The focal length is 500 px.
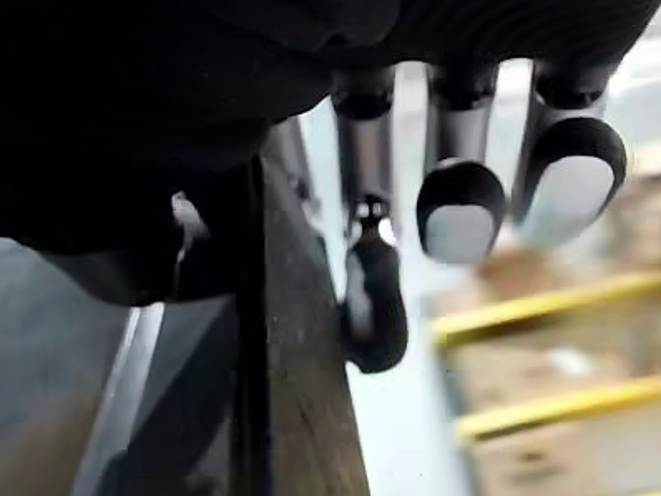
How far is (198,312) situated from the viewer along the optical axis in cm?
8.5

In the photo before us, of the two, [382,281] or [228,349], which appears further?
[382,281]

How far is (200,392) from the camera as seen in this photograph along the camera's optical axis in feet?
0.25

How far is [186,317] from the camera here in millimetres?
85

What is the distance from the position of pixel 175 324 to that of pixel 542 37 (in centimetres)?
7.6

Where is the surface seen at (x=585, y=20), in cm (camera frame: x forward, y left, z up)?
(7.6, -4.0, 3.6)

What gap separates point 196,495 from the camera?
64mm

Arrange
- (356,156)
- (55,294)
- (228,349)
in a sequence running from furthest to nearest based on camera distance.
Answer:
(55,294) > (356,156) > (228,349)

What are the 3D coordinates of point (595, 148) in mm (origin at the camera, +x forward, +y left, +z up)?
(97, -54, 20)

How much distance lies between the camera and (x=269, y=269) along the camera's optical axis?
89mm

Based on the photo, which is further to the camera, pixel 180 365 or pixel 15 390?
pixel 15 390

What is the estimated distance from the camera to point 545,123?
0.10m

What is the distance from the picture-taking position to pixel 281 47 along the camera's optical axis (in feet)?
0.20

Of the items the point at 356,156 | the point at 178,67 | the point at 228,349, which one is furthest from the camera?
the point at 356,156

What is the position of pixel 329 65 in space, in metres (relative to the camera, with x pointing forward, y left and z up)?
(0.075, 0.000, 0.027)

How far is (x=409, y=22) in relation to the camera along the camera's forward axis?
76mm

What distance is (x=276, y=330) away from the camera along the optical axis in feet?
0.27

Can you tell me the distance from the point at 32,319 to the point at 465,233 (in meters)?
0.15

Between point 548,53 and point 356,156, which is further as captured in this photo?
point 356,156

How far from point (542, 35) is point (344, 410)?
7.6cm

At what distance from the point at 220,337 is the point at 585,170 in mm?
79

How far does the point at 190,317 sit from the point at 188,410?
17 mm

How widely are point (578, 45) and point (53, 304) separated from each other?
0.17 meters
